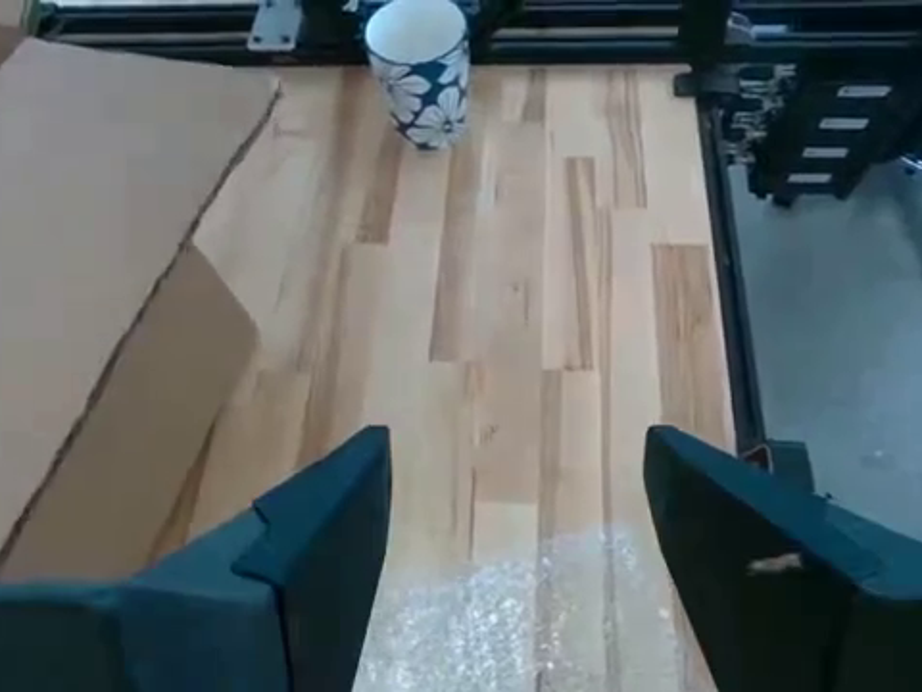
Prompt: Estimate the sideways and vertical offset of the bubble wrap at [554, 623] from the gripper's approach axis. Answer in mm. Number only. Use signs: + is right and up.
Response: [45, -245]

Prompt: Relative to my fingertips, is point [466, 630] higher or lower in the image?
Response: lower

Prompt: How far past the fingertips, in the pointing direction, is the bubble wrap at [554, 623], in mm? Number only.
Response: 219

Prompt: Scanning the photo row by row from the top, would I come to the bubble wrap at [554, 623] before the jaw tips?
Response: no

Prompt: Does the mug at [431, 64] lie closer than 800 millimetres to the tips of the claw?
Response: yes

